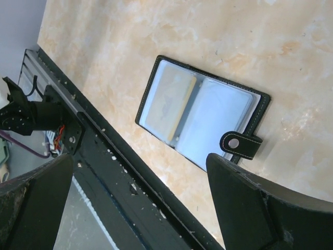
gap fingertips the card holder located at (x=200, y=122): 132 millimetres
